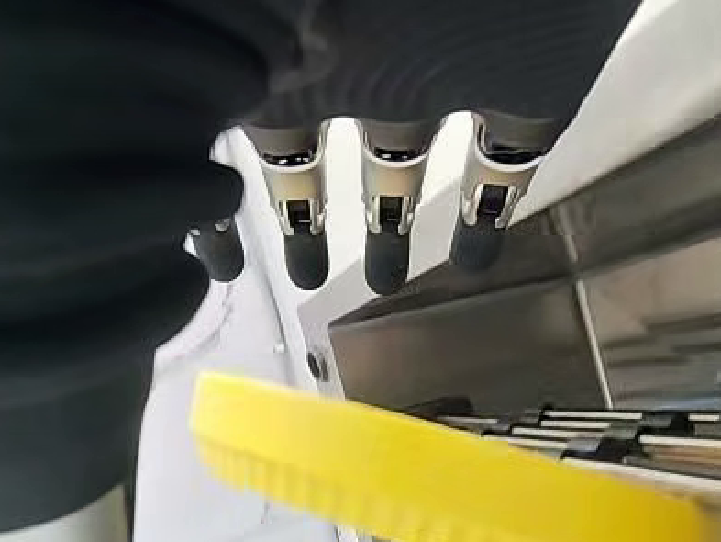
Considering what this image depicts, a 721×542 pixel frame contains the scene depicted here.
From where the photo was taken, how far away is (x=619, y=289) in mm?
425

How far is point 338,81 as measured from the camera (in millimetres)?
81

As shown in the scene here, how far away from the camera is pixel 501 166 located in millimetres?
139

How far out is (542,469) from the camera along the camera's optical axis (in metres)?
0.14

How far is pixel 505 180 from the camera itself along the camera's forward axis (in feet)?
0.47

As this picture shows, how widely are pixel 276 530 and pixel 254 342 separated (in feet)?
0.55

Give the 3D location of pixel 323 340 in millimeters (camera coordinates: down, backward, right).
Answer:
(50, -398, -26)

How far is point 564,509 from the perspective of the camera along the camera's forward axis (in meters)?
0.14

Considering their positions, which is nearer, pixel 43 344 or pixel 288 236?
pixel 43 344

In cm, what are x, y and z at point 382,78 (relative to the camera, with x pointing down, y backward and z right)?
(-2.6, -8.2, 0.3)

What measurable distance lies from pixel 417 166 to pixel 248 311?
1.260ft

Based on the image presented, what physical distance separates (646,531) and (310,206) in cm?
11.9

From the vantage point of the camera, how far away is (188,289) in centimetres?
6.6

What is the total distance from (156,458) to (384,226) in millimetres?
373

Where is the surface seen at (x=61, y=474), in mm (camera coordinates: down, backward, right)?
(21, -57, -32)

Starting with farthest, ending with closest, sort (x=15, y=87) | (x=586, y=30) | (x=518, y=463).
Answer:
(x=518, y=463)
(x=586, y=30)
(x=15, y=87)

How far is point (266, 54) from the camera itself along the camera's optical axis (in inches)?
2.51

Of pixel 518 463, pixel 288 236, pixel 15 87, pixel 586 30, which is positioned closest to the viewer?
pixel 15 87

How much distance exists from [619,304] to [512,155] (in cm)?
33.5

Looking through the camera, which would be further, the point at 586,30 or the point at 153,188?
the point at 586,30

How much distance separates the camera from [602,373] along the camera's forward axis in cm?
44.8

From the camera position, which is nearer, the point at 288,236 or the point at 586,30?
the point at 586,30

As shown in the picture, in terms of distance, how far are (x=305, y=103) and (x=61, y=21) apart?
0.139 feet
